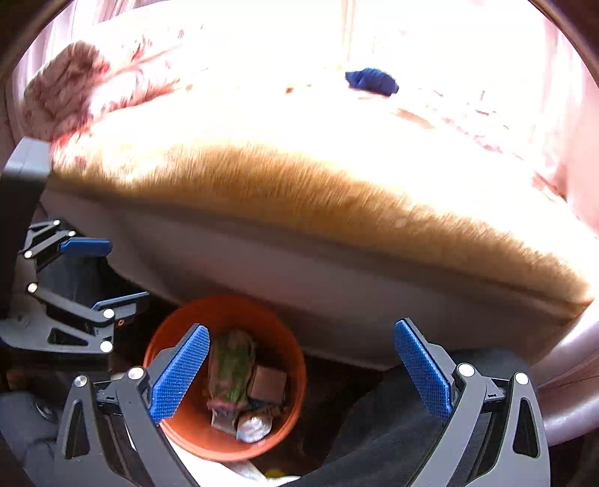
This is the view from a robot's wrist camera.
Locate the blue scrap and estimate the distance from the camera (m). (371, 81), 0.34 meters
